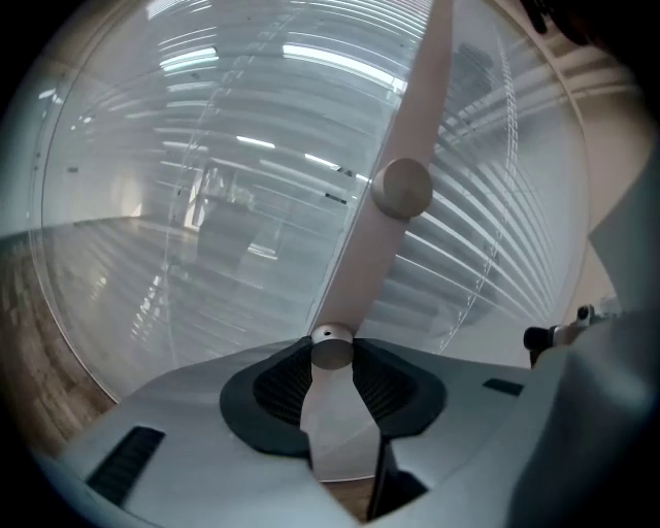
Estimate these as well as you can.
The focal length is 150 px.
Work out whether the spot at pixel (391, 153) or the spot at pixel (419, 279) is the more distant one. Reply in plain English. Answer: I'd go with the spot at pixel (419, 279).
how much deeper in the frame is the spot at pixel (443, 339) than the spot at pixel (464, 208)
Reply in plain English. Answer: Estimated 4.3 cm.
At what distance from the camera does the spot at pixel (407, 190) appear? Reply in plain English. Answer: Roughly 7.6 cm from the viewpoint.
